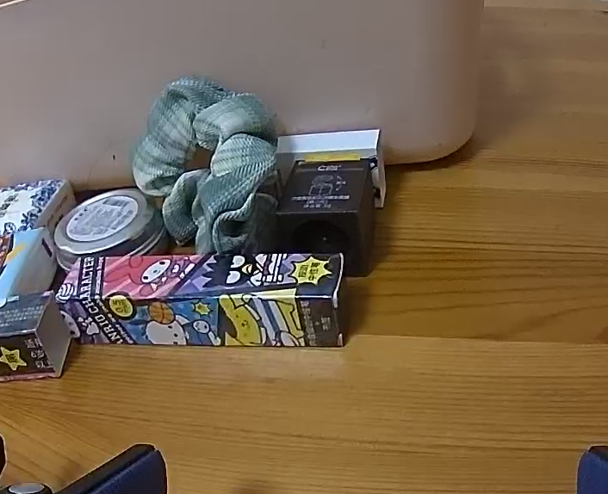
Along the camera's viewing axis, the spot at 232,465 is 0.192 m out.
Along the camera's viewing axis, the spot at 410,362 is 0.214 m out.
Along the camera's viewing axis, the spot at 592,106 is 0.345 m out.
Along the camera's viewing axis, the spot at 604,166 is 0.292 m out.
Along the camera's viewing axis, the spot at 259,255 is 0.237 m out.
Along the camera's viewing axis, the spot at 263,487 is 0.184 m out.
